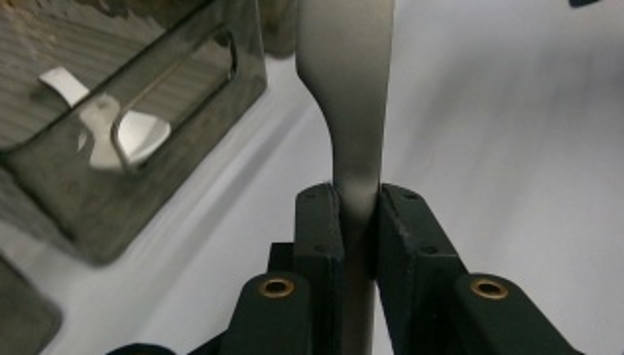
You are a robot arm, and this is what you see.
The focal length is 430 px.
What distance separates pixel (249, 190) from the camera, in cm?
21.9 centimeters.

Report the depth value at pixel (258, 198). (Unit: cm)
21.6 centimeters.

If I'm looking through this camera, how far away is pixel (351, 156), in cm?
9.7 centimeters.

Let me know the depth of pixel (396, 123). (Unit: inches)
9.8 inches.

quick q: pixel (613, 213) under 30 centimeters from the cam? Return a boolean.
True

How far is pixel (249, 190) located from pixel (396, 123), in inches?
3.7 inches.

